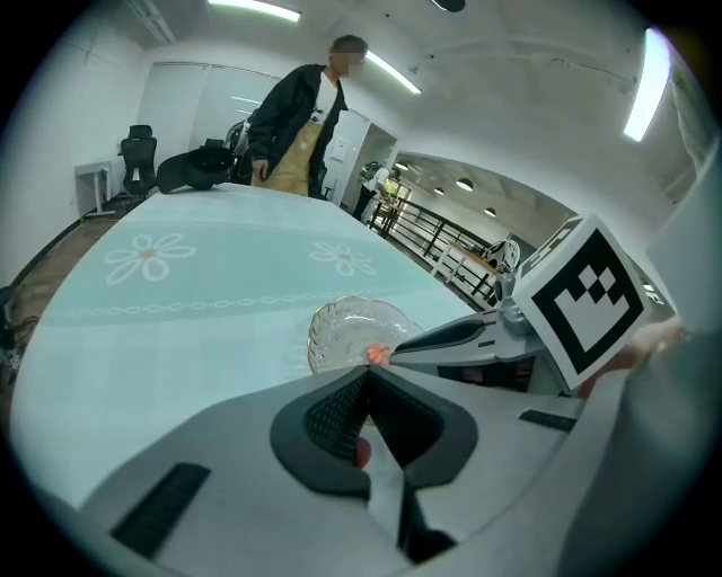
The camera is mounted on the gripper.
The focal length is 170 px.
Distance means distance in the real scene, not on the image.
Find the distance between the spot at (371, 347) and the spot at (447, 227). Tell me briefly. Straight line: 357.0 centimeters.
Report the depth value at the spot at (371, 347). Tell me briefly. Roughly 19.1 centimeters.
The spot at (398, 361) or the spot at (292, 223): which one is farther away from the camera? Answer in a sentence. The spot at (292, 223) is farther.
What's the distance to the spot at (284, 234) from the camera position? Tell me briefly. 36.0 centimeters from the camera.
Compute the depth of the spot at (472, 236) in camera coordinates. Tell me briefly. Looks like 263.1 centimeters.
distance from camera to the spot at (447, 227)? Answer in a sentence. The depth is 309.2 centimeters.
